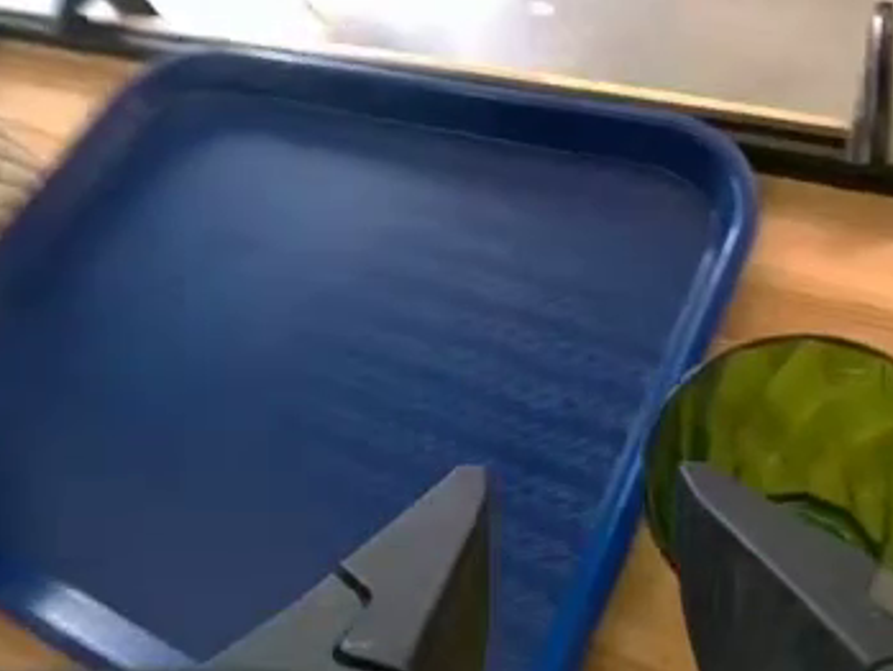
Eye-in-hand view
Input: In gripper-forward terms, how far away is the cup seen at (817, 457) from the tips? (Unit: m)
Output: 0.115
Input: can u tell if the cup seen at (817, 457) is left or right of gripper
Output: right
